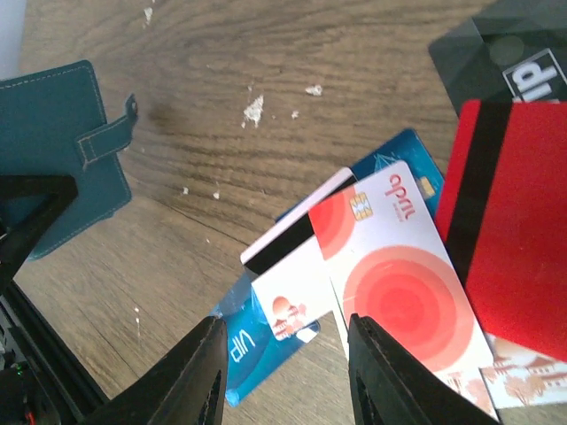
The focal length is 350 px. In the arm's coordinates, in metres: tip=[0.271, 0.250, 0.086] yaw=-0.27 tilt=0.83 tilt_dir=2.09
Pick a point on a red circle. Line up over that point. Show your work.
Red circle: at (402, 287)
Where the gripper would land: (386, 305)
Offset right in the picture ≈ 0.007 m
Offset up in the picture ≈ 0.008 m
Picture right, in the arm's axes = (cos(yaw), sin(yaw)) = (cos(-0.27), sin(-0.27)) = (0.964, -0.267)
Picture up, in the arm's axes = (-sin(yaw), cos(yaw)) = (0.267, 0.964)
Move = offset right × picture right + offset up × picture up = 0.007 × (0.964, -0.267) + 0.008 × (0.267, 0.964) = (0.009, 0.006) m
Goal = tip + move = (0.271, 0.250) + (0.009, 0.006) = (0.280, 0.256) m
Length of the move = √(0.009² + 0.006²) = 0.011 m
Lined up before moving (within 0.02 m)? 0.011 < 0.02, so yes
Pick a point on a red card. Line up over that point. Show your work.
Red card: at (500, 220)
Where the gripper would land: (386, 305)
Offset right in the picture ≈ 0.045 m
Offset up in the picture ≈ 0.034 m
Picture right, in the arm's axes = (cos(yaw), sin(yaw)) = (cos(-0.27), sin(-0.27)) = (0.964, -0.267)
Picture up, in the arm's axes = (-sin(yaw), cos(yaw)) = (0.267, 0.964)
Move = offset right × picture right + offset up × picture up = 0.045 × (0.964, -0.267) + 0.034 × (0.267, 0.964) = (0.052, 0.021) m
Goal = tip + move = (0.271, 0.250) + (0.052, 0.021) = (0.323, 0.271) m
Length of the move = √(0.052² + 0.021²) = 0.056 m
Lined up before moving (within 0.02 m)? 0.056 ≥ 0.02, so no
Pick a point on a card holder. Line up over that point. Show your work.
Card holder: at (56, 130)
Where the gripper would land: (386, 305)
Offset right in the picture ≈ -0.166 m
Offset up in the picture ≈ 0.093 m
Picture right, in the arm's axes = (cos(yaw), sin(yaw)) = (cos(-0.27), sin(-0.27)) = (0.964, -0.267)
Picture up, in the arm's axes = (-sin(yaw), cos(yaw)) = (0.267, 0.964)
Move = offset right × picture right + offset up × picture up = -0.166 × (0.964, -0.267) + 0.093 × (0.267, 0.964) = (-0.135, 0.134) m
Goal = tip + move = (0.271, 0.250) + (-0.135, 0.134) = (0.136, 0.384) m
Length of the move = √((-0.135)² + 0.134²) = 0.190 m
Lined up before moving (within 0.02 m)? 0.190 ≥ 0.02, so no
